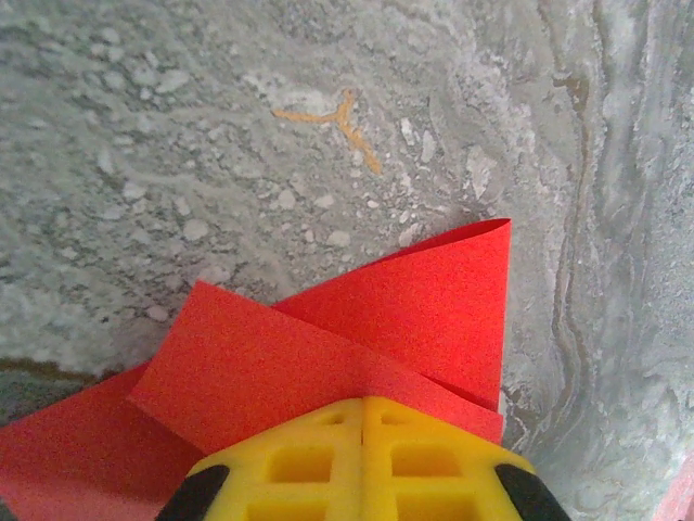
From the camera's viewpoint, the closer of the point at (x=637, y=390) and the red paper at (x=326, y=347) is the red paper at (x=326, y=347).
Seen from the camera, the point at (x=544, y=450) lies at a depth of 0.15 metres.
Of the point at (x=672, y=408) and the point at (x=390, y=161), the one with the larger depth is the point at (x=672, y=408).
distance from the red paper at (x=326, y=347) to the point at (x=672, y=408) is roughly 0.24 metres
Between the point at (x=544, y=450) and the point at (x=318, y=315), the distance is 0.12 metres.
